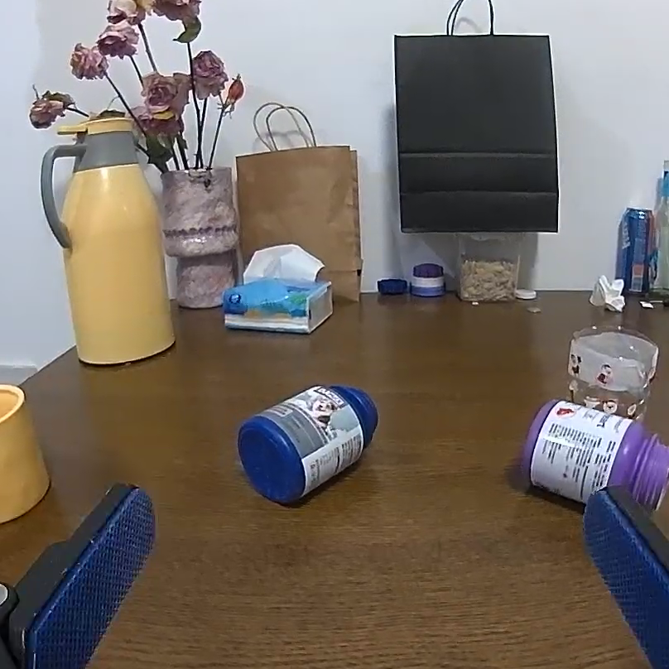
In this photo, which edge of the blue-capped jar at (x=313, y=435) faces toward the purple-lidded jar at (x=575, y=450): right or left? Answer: right
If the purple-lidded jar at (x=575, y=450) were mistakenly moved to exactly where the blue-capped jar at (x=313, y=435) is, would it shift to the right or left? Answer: left
